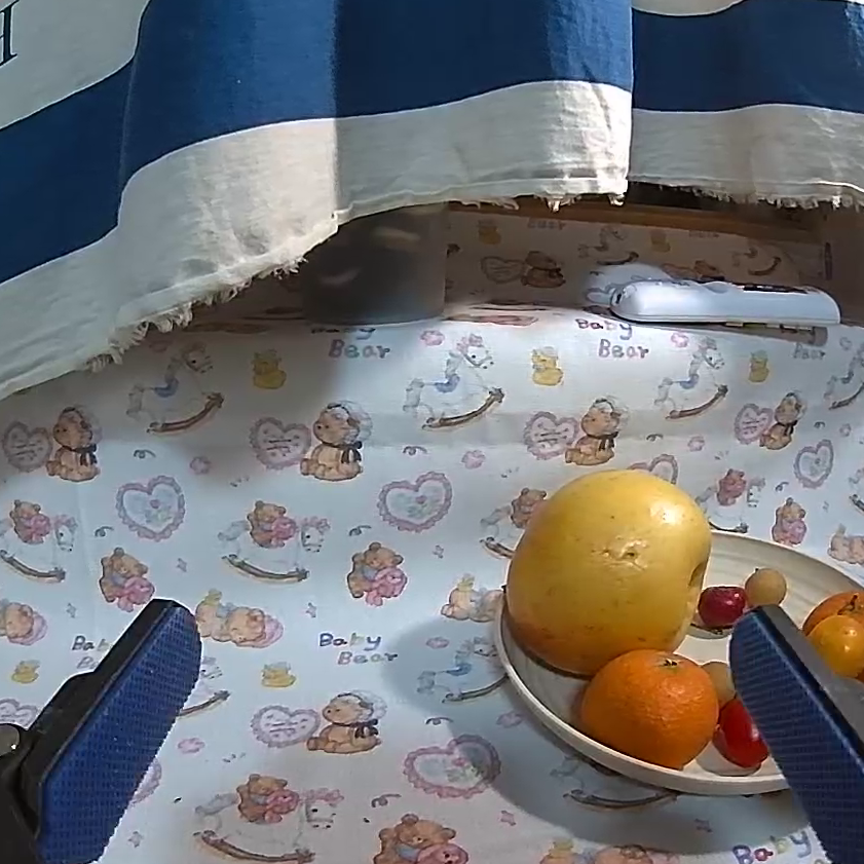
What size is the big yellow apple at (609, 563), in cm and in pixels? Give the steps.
Real size: about 8.6 cm
Opposite edges: (573, 673), (641, 470)
Size in the image = sqrt((641 - 573)^2 + (673 - 470)^2) = 214 px
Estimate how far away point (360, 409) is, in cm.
29.0
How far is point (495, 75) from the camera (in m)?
0.222
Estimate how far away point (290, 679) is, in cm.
26.2
